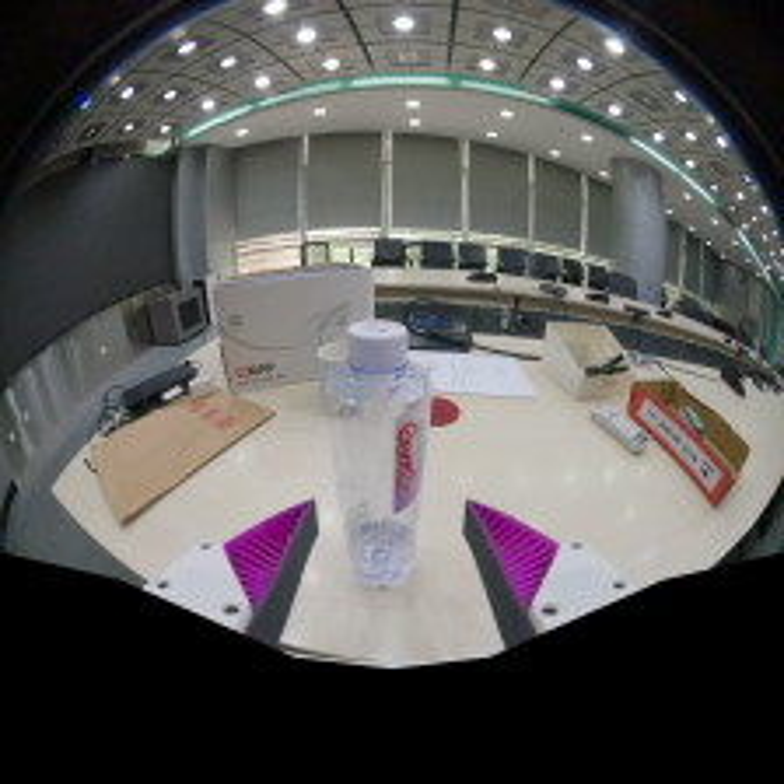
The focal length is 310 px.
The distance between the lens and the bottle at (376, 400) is 154 millimeters.
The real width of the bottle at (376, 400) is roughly 52 millimeters.
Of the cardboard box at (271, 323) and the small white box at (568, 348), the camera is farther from the small white box.
